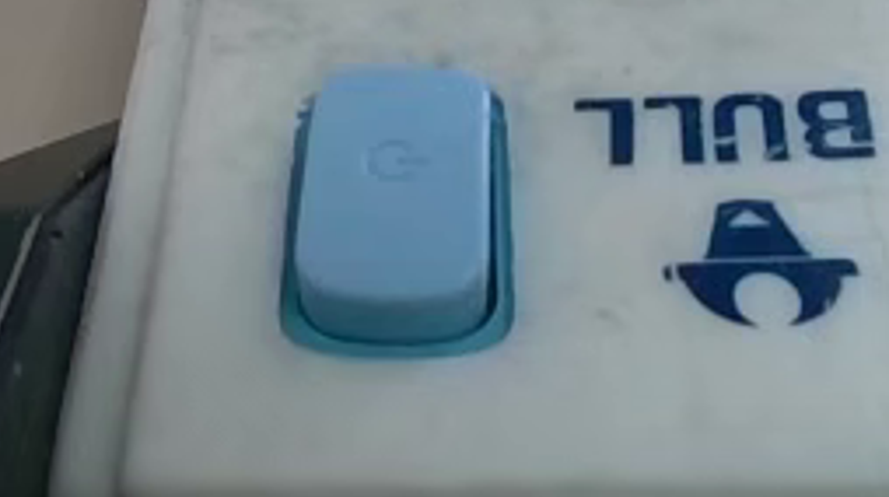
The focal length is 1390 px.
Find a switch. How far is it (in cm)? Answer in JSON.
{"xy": [393, 239], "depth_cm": 7.7}
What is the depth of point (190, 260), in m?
0.08
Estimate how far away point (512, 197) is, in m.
0.08
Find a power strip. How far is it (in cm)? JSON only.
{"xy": [589, 358], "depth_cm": 7.5}
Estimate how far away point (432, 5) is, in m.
0.10
